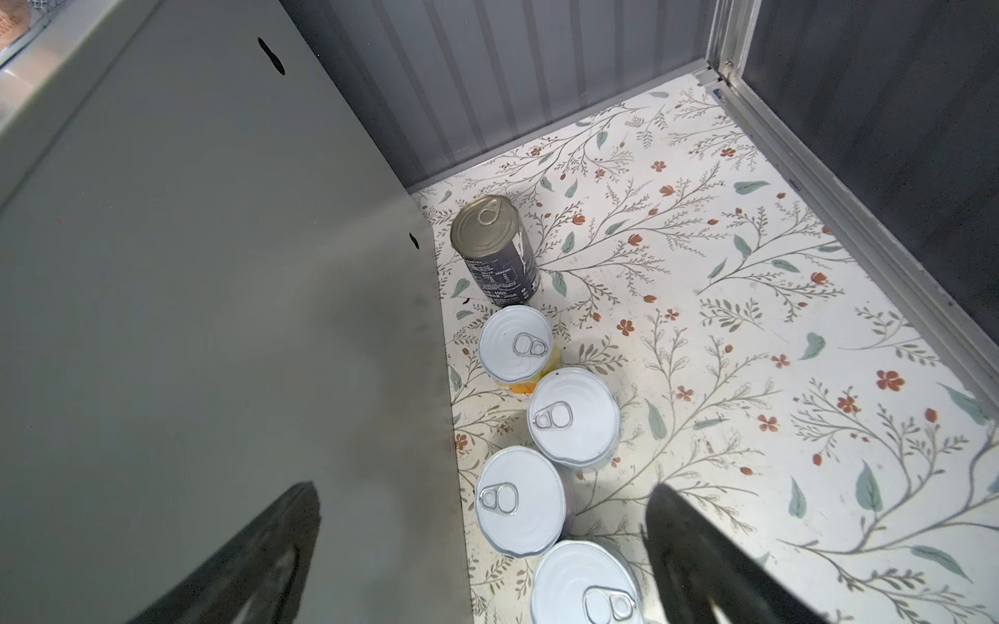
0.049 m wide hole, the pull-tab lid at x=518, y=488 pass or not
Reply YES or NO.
NO.
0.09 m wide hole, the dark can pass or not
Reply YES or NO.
YES.
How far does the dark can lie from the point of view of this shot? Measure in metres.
0.346 m.
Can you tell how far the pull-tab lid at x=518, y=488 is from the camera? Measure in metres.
0.282 m.
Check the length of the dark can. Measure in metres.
0.121 m.
